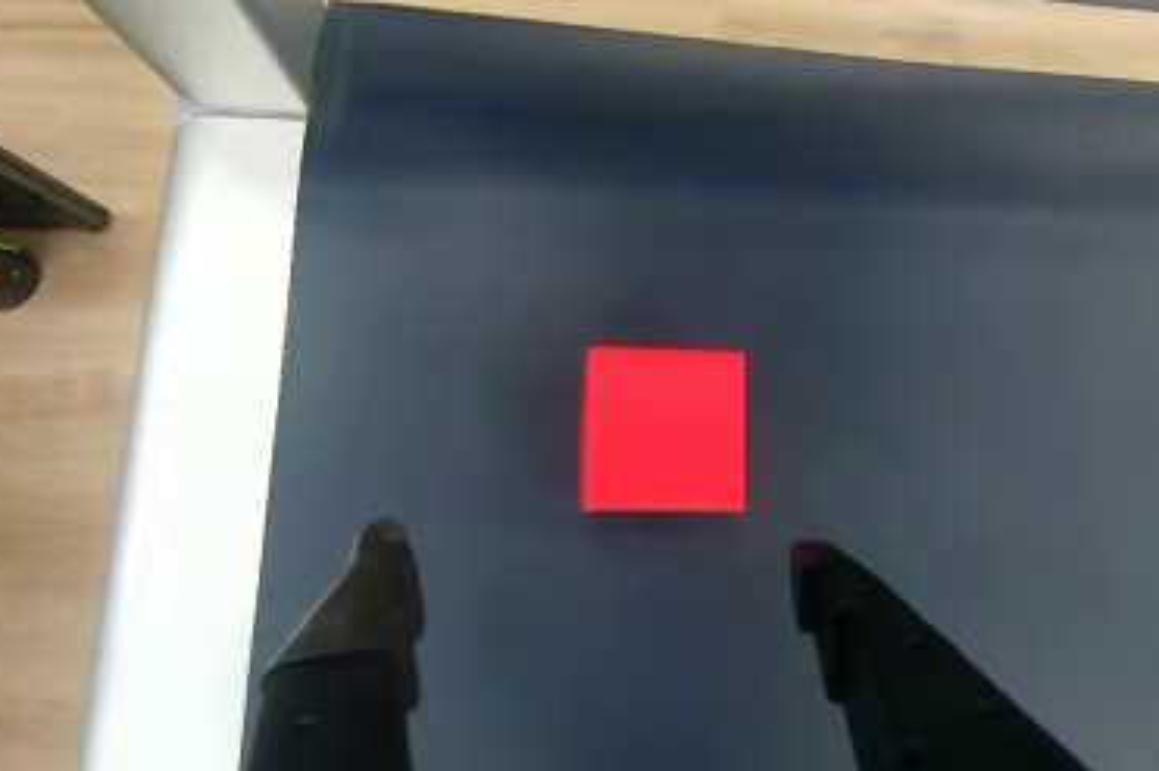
If the red cube at pixel (660, 410) were moved halfway toward the white strip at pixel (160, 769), would it then be left of the white strip in the camera's view? No.
Sweeping a sheet leftward across the whole view, which ends up covered first: the white strip or the red cube at pixel (660, 410)? The red cube.
